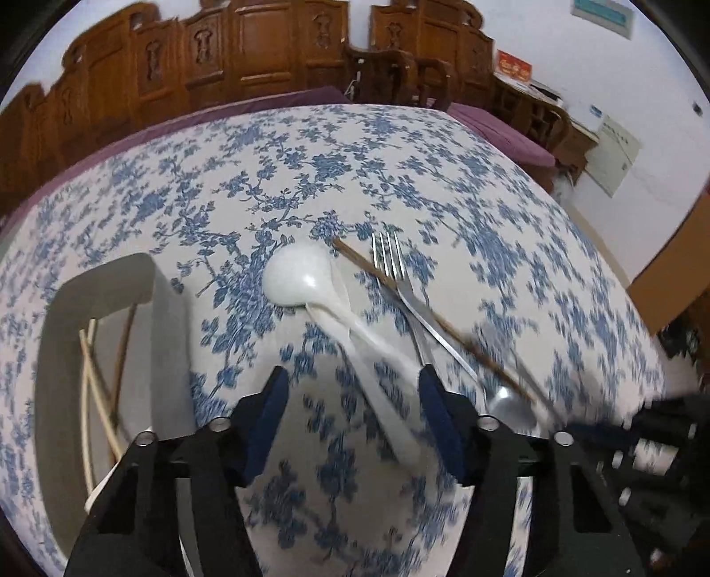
| camera range to the surface at (490, 360) | 18.2 centimetres |
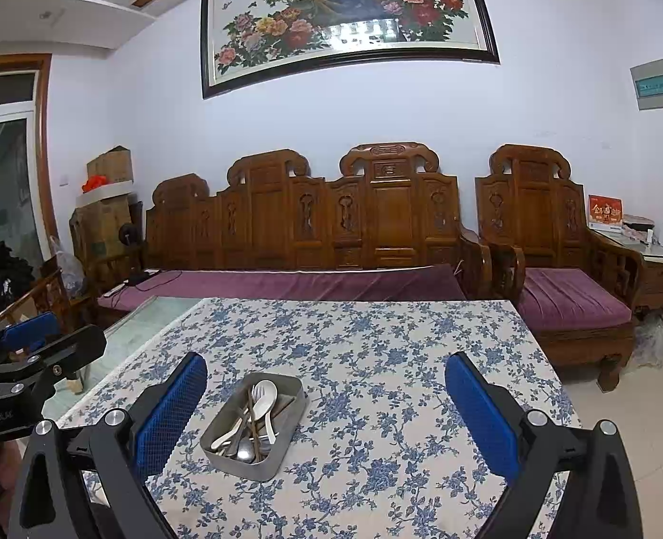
| camera range to the surface at (253, 400) | 51.9 centimetres |
